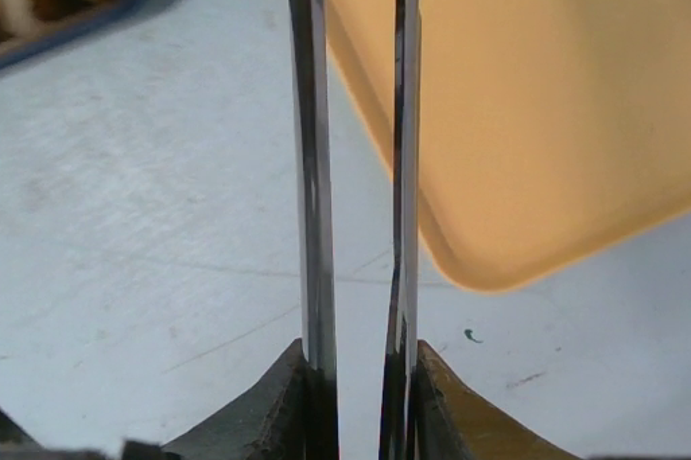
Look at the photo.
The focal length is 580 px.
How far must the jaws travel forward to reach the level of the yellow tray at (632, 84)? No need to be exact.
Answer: 6 in
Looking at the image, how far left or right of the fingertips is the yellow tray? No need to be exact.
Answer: right by 5 in
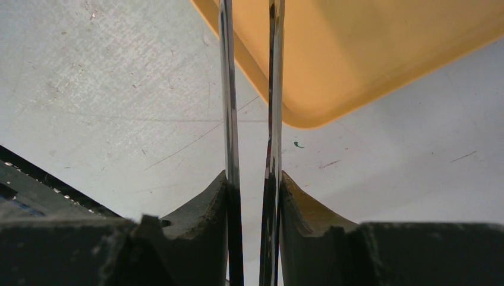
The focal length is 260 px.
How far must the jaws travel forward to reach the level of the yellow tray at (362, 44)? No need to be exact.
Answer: 4 in
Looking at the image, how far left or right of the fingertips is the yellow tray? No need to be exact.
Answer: right by 3 in
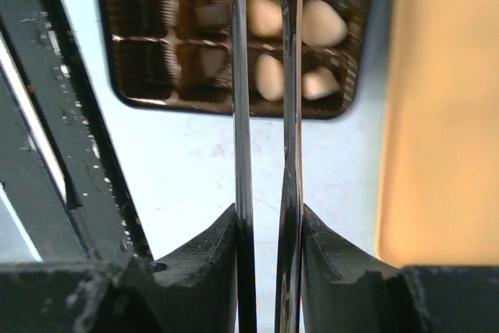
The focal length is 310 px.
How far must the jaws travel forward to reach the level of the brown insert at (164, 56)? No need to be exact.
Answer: 6 in
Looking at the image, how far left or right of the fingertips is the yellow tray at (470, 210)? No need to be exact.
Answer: right by 8 in
